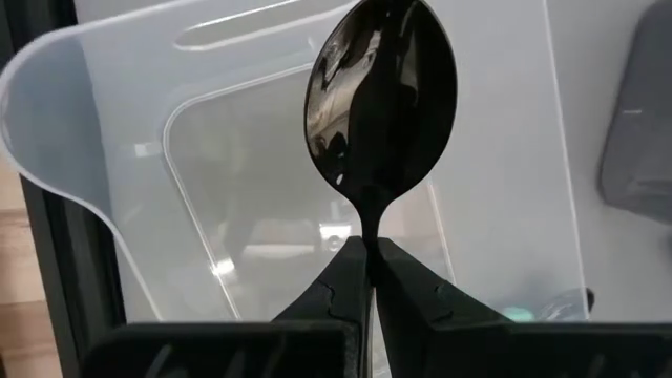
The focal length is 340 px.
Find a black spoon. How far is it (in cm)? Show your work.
Pixel: (381, 99)
Endpoints: (313, 69), (439, 156)
Span in the image = √((439 - 313)² + (156 - 69)²) = 153 px
Actual span ≈ 4.1 cm
Depth = focal length · actual span / span in the image = 340 · 4.1 / 153 = 9.1 cm
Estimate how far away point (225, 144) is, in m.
0.15
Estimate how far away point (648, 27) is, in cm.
18.5
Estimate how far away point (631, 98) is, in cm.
19.2
